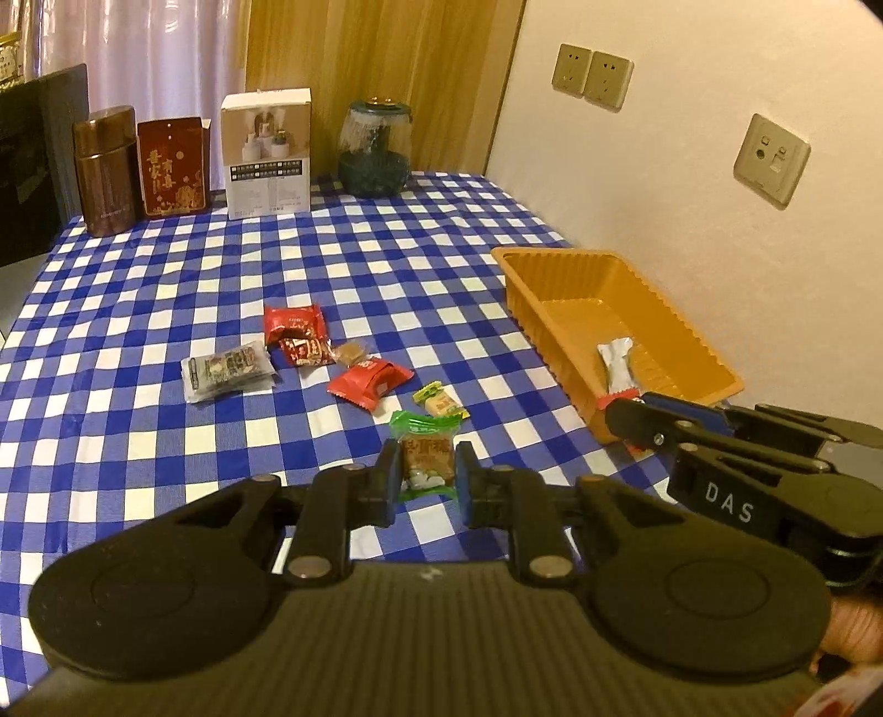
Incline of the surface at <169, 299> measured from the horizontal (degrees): 0
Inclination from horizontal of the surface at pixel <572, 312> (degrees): 2
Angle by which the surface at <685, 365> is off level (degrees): 78
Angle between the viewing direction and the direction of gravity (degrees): 47
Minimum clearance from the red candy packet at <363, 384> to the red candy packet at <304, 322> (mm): 56
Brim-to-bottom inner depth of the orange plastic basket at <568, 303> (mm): 65
